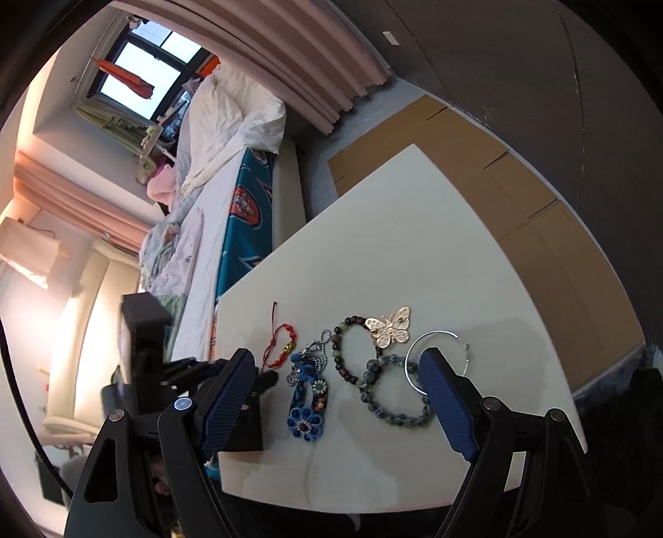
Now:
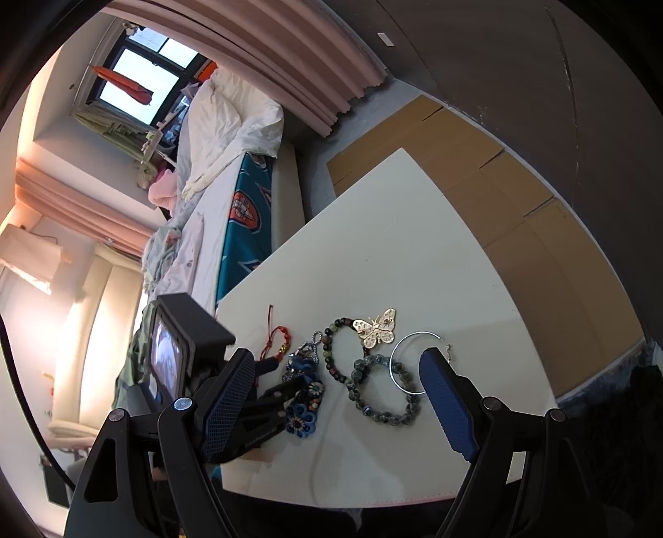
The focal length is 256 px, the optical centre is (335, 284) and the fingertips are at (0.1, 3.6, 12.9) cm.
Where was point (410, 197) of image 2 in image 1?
[423, 194]
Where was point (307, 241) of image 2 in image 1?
[312, 237]
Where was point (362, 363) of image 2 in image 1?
[375, 363]
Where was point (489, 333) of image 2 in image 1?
[506, 332]
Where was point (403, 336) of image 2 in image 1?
[419, 335]
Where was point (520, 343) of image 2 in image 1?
[537, 343]
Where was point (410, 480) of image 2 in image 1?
[423, 484]
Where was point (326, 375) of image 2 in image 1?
[334, 375]
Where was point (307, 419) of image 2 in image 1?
[314, 421]
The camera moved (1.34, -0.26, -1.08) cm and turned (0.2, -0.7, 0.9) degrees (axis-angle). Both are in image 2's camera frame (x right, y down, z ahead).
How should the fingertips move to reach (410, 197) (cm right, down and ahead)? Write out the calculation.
Same point in image 1: (423, 194)
Lens distortion: too large to triangulate
Estimated depth ≈ 25.5 cm
Right of the camera ≈ 8.1 cm
Down from the camera ≈ -9.4 cm
Offset = (right, down, depth) − fingertips = (8.1, -9.4, 25.5) − (0.1, 3.6, 12.9) = (8.0, -13.0, 12.6) cm
Would the fingertips close on that exact spot? no
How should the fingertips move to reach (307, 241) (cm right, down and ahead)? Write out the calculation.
Same point in image 1: (312, 237)
Lens distortion: small
Without the rotation = (312, 237) rotated by (-0.2, 0.7, -0.9) degrees = (314, 238)
Shift in x = 314 − 307 = 7 px, too small to triangulate
Estimated depth ≈ 35.5 cm
Right of the camera ≈ -3.9 cm
Down from the camera ≈ -6.2 cm
Offset = (right, down, depth) − fingertips = (-3.9, -6.2, 35.5) − (0.1, 3.6, 12.9) = (-4.0, -9.8, 22.6) cm
Would the fingertips close on that exact spot? no
